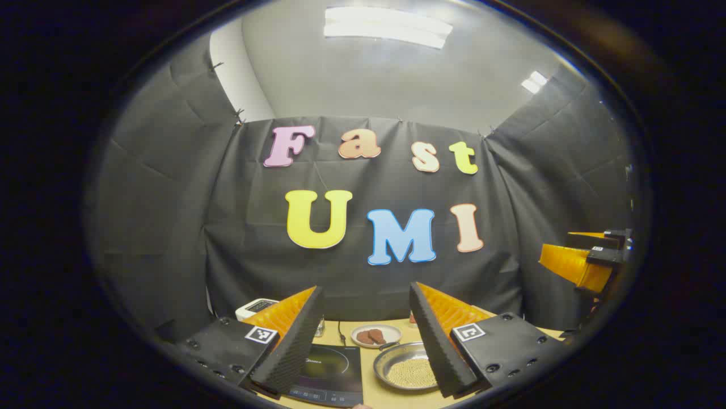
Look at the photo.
Prompt: I want to know how far the surface at [336, 263] is from the camera.
Response: 846mm

Prompt: I want to know how far the surface at [271, 107] is from the camera.
Response: 2194mm

Prompt: I want to know how far the surface at [467, 110] is from the camera.
Response: 1999mm

Prompt: I want to know how far the surface at [357, 160] is from the camera.
Response: 1046mm

Prompt: I want to know how far the surface at [352, 163] is from the camera.
Response: 1034mm

Prompt: I want to know how far the surface at [406, 195] is from the camera.
Response: 986mm

Prompt: How far away does the surface at [413, 245] sit from the point where this was shot?
Response: 900mm

